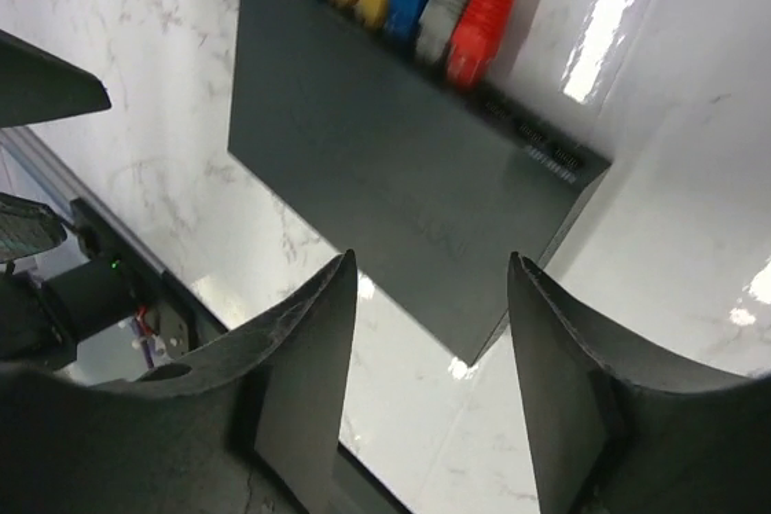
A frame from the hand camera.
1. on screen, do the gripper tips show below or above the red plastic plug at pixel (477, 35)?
The gripper tips appear below the red plastic plug at pixel (477, 35) in the image.
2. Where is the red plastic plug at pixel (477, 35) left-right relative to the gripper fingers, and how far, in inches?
About 0.6 in to the right, I think.
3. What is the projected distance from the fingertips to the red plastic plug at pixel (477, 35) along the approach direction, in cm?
Looks like 6.4 cm.
